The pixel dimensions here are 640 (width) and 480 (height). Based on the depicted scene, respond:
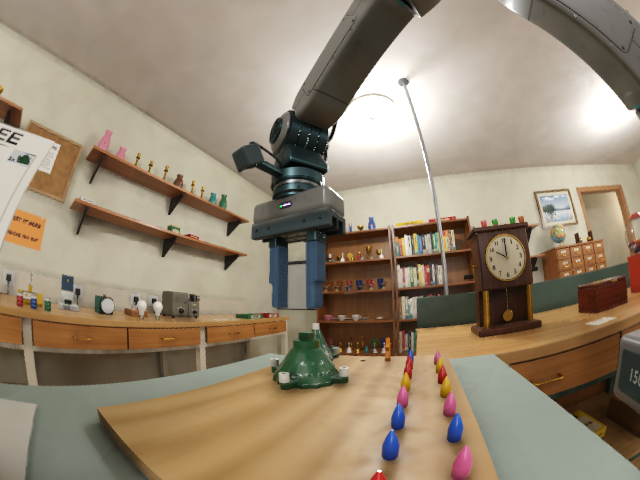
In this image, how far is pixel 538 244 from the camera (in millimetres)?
2010

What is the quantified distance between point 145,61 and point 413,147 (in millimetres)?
2420

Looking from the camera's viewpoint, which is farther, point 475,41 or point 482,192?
point 482,192

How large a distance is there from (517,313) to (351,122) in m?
1.78

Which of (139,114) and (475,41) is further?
(139,114)

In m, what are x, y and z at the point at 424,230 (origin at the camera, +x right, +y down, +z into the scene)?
(1.165, -0.106, 2.534)

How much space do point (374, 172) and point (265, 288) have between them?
193.9cm

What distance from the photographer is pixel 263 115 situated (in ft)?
5.78

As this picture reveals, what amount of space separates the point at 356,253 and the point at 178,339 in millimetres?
2166

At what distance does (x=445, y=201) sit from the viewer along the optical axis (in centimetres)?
259.6

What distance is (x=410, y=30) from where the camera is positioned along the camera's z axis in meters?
0.97

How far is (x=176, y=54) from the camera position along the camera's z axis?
1042mm

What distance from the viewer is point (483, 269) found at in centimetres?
66.2

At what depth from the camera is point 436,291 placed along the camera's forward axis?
2401 millimetres

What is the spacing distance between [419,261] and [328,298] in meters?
1.16

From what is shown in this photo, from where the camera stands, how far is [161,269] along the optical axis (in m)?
1.65

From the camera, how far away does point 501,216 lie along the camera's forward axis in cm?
227.5

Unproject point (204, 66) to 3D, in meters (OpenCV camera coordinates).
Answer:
(-0.770, -1.156, 1.197)

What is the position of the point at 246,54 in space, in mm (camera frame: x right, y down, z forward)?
(-463, -1168, 1166)

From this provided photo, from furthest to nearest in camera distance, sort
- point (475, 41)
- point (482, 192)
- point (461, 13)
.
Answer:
point (482, 192) > point (475, 41) > point (461, 13)

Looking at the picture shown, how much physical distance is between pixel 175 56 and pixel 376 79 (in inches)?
54.21

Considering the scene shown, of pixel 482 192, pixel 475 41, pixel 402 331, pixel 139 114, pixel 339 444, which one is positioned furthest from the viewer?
pixel 482 192

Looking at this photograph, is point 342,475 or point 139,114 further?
point 139,114
